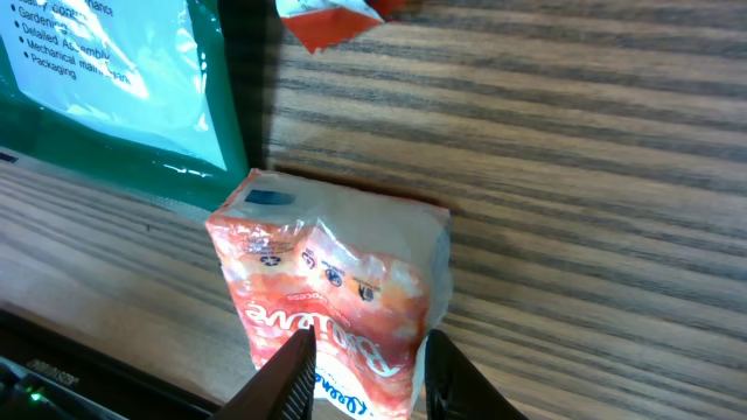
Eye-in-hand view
Is the green pack at [118, 111]'s pixel column index in the image higher than the red packet at [325, 22]'s?

no

In the camera image, is it false that the red packet at [325, 22] isn't on the green pack at [118, 111]'s left?

no

